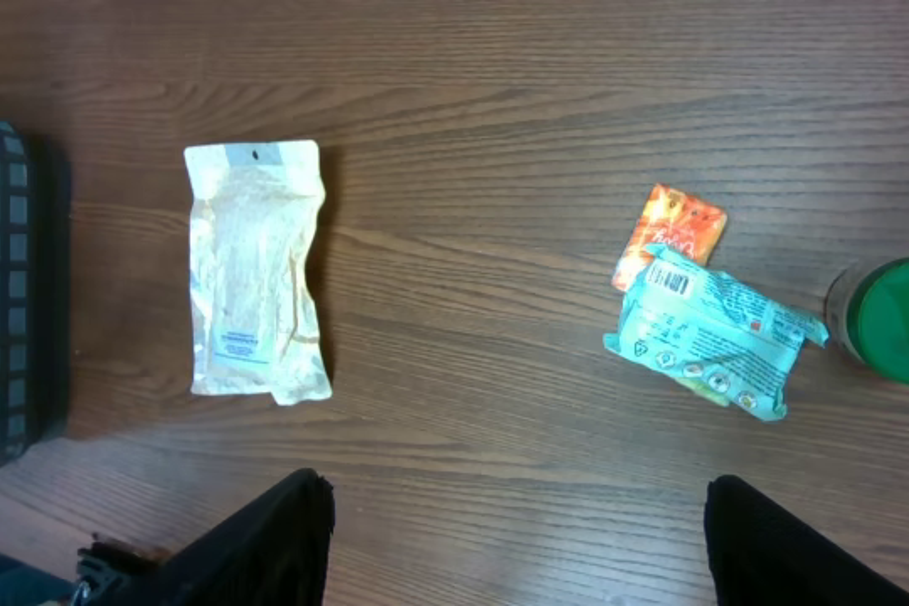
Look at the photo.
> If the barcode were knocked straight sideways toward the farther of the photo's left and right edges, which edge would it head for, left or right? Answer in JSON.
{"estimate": "left"}
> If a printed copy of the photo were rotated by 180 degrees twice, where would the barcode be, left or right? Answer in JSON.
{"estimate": "right"}
